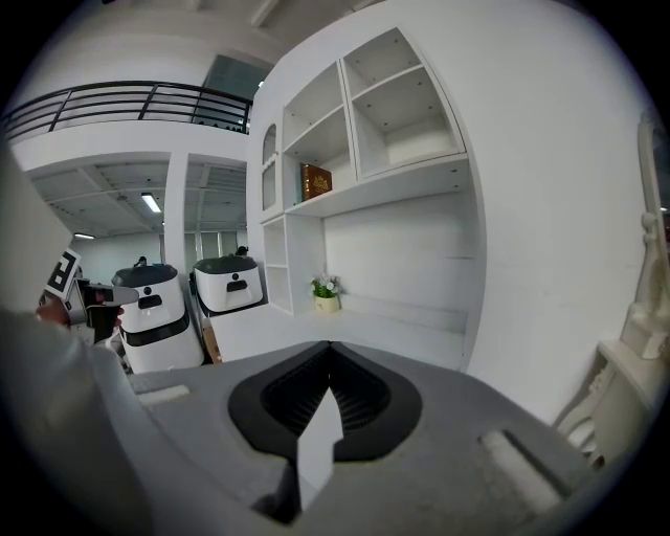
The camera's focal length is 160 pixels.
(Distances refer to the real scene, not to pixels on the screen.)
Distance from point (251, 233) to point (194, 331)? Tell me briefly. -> The distance from point (194, 331) to point (251, 233) is 46.0 inches.
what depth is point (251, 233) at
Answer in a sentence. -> Relative to the camera, point (251, 233) sits at a depth of 67.2 inches.
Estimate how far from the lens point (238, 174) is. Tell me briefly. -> Along the camera's viewing axis, point (238, 174) is 88.7 inches out.
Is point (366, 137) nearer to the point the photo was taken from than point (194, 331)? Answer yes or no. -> Yes
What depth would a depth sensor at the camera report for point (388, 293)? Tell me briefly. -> Measured from the camera, point (388, 293) is 25.9 inches away.
